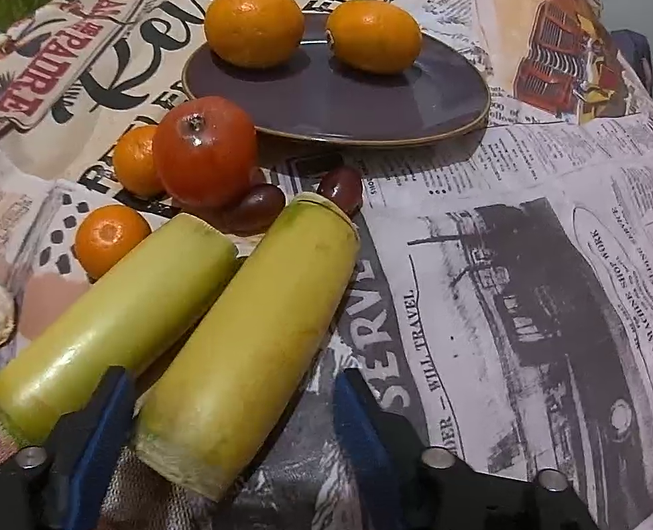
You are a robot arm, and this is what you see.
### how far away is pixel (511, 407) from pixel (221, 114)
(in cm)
around 16.3 cm

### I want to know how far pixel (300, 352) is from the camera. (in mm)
around 126 mm

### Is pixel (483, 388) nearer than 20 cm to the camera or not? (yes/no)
yes

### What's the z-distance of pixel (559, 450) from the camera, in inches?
around 5.2 in

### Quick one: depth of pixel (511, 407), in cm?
around 14.1 cm

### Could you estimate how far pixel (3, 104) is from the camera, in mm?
around 235 mm

